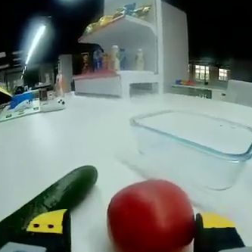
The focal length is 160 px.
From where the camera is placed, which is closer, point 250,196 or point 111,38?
point 250,196

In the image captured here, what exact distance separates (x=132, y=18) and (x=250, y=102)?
94.0 centimetres

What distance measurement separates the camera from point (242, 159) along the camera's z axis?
0.127 metres

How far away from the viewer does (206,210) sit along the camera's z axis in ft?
0.447

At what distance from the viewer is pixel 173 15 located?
277.9 cm

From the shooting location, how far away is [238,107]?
695mm

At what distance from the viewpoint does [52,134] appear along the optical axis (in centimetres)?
38.6

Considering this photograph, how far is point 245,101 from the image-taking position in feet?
2.714

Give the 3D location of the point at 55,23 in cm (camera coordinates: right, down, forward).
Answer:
(-206.9, -302.8, 363.1)

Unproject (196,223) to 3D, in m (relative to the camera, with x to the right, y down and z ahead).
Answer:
(0.046, 0.062, 0.082)

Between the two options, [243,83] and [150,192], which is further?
[243,83]

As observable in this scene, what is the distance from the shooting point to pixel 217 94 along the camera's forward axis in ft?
6.912

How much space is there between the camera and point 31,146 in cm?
32.0

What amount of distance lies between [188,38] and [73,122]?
13.230 ft

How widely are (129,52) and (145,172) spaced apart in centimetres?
120.9

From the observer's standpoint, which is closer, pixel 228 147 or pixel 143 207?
pixel 143 207

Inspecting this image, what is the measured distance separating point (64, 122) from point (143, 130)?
0.365m
